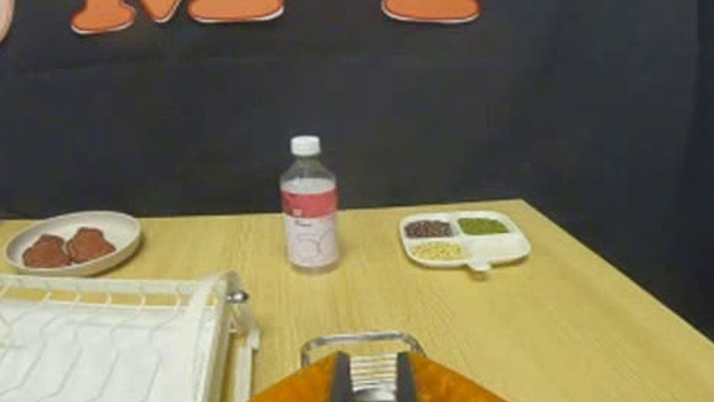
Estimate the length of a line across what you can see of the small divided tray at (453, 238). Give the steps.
Real size ≈ 17.0 cm
Edge pixels: (400, 237), (527, 242)
Size in the image = √((527 - 400)² + (242 - 237)²) = 127 px
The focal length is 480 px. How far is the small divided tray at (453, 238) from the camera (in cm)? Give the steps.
Depth = focal length × real size / size in the image = 480 × 17.0 / 127 = 64.3 cm
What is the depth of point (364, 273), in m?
0.565
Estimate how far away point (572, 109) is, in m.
0.763
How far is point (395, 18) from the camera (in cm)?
70.1
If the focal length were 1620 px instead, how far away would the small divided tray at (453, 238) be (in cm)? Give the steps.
Depth = focal length × real size / size in the image = 1620 × 17.0 / 127 = 216.9 cm
